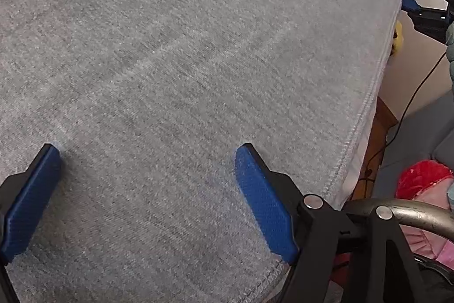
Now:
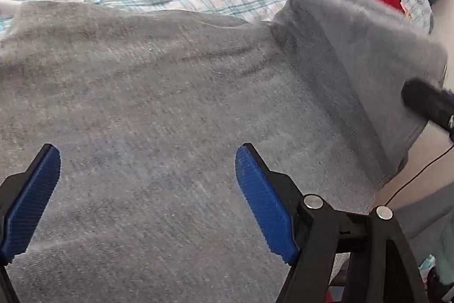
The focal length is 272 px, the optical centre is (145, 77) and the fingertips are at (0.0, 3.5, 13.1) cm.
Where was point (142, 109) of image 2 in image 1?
out of view
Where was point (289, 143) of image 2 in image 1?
[204, 42]
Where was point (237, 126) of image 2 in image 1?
[117, 36]
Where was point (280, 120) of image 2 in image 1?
[189, 16]
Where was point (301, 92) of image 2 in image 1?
out of view
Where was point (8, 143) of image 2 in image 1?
out of view
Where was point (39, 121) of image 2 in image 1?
out of view
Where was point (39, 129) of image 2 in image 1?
out of view
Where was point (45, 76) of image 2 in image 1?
out of view
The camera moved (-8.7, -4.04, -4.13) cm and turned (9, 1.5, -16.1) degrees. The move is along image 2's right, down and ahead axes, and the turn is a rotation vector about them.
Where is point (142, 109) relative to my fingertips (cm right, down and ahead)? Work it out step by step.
Match in image 1: out of view, so can't triangulate
Depth by eye: about 18.1 cm
Right of the camera = (x - centre x) * depth / focal length = (142 - 145) * 18.1 / 272 = -0.2 cm
Down from the camera = (y - centre y) * depth / focal length = (109 - 77) * 18.1 / 272 = 2.1 cm
From the fingertips = (right, down, depth) - fingertips = (-0.2, 2.1, 18.1) - (0.0, 3.5, 13.1) = (-0.2, -1.4, 5.0) cm
Between the fingers? no
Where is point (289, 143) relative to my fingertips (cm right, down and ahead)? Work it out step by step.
Match in image 1: (204, 42)
Lens distortion: too large to triangulate
Depth by eye: about 19.6 cm
Right of the camera: about 11.8 cm
Down from the camera: about 5.4 cm
From the fingertips = (right, down, depth) - fingertips = (11.8, 5.4, 19.6) - (0.0, 3.5, 13.1) = (11.8, 1.9, 6.5) cm
Between the fingers? no
